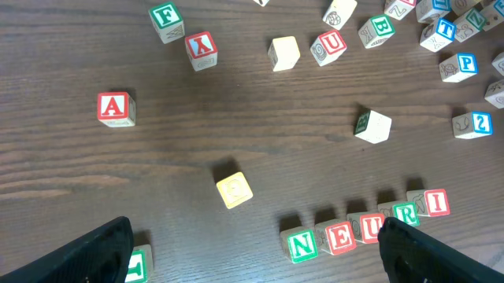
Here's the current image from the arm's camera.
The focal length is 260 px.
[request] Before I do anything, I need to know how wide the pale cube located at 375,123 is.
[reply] About 0.038 metres.
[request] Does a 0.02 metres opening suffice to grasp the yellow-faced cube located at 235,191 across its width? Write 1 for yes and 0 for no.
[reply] 0
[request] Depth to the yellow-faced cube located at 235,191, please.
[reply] About 0.270 metres.
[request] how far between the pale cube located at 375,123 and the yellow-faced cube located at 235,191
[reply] About 0.191 metres.
